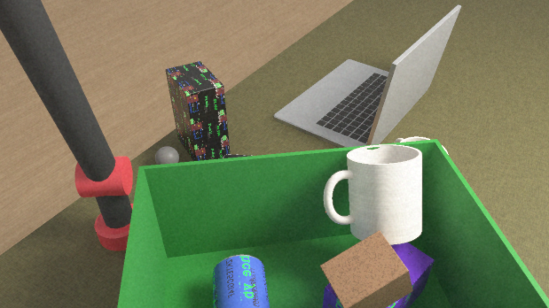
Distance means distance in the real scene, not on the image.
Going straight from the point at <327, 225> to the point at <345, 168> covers 11.0 centimeters.
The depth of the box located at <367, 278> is 44.3 centimeters.
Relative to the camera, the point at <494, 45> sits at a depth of 118.4 centimeters.
